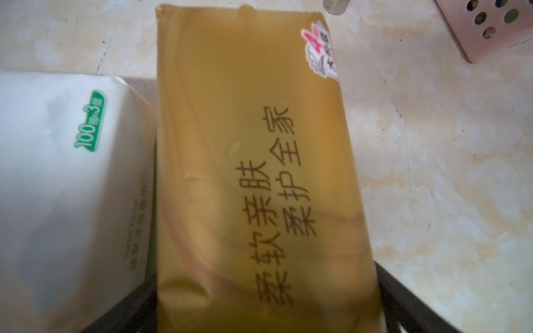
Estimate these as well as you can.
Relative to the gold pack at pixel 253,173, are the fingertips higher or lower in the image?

lower

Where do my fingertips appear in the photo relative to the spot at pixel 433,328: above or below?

above

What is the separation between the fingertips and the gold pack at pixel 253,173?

~0.058 meters

